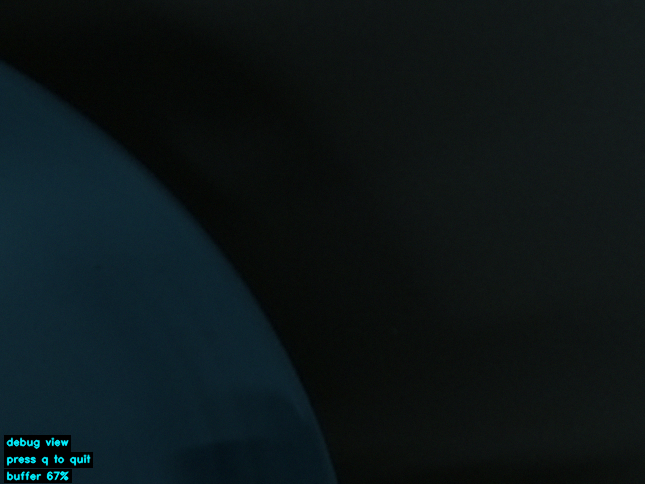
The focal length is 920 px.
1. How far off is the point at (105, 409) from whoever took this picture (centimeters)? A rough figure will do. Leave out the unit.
17
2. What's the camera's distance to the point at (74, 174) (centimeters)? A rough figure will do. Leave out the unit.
15
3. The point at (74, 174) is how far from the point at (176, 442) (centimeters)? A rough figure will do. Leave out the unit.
5
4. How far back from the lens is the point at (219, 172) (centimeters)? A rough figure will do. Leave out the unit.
16
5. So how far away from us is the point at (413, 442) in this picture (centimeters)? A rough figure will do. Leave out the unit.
17
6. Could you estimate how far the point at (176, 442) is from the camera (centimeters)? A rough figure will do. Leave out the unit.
17
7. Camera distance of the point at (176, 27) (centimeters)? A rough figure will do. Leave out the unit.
15
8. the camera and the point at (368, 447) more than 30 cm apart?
No
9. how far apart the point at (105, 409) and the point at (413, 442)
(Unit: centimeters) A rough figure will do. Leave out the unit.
6
